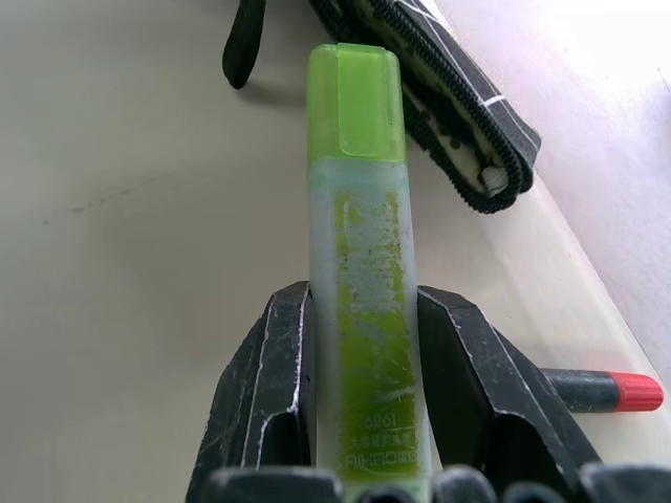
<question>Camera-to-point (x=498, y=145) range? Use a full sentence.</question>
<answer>Point (x=498, y=145) lies at roughly 14.0 cm from the camera.</answer>
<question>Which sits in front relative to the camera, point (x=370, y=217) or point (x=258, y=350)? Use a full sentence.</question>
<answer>Of the two, point (x=370, y=217) and point (x=258, y=350), the one nearest the camera is point (x=258, y=350).</answer>
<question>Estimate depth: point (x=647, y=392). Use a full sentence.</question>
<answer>In this image, the depth of point (x=647, y=392) is roughly 17.3 cm.</answer>
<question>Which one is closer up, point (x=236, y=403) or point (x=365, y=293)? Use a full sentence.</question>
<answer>Point (x=236, y=403) and point (x=365, y=293) differ in depth, and the closer of them is point (x=236, y=403).</answer>
